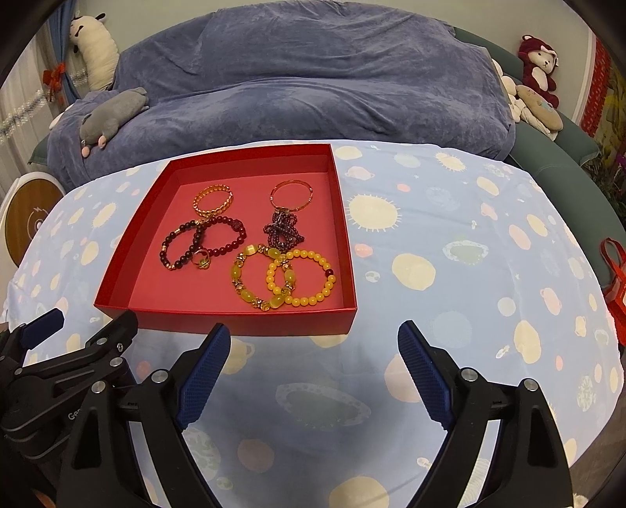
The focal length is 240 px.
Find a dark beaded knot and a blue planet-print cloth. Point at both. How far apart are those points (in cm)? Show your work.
Dark beaded knot: at (283, 223), depth ≈ 26.1 cm
Blue planet-print cloth: at (461, 247), depth ≈ 25.2 cm
Offset across the image ≈ 21.1 cm
Depth offset = 26.1 − 25.2 = 0.9 cm
Total distance = √(offset across the image² + depth offset²) = √(21.1² + 0.9²) = 21.1 cm
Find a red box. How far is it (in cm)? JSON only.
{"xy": [187, 299], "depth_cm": 21.7}
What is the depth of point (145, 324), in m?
0.182
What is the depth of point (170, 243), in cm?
26.1
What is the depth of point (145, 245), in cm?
24.8
